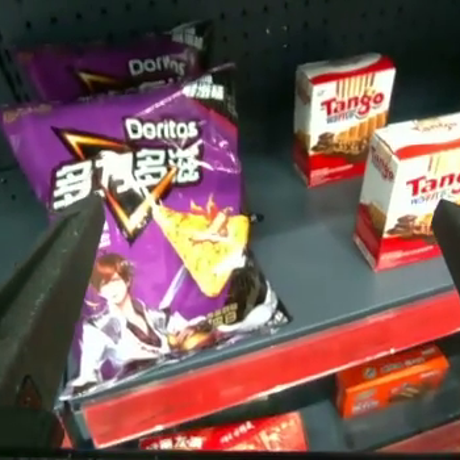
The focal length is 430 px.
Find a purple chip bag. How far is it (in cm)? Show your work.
Location: (139, 149)
Opposite edges: (116, 94), (177, 360)
Size in pixels = √((177 − 116)² + (360 − 94)²) = 273 px
Actual size ≈ 22.3 cm
Depth = focal length × actual size ÷ size in pixels = 430 × 22.3 ÷ 273 = 35.1 cm
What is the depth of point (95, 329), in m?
0.34
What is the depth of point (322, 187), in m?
0.56
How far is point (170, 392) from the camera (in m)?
0.38
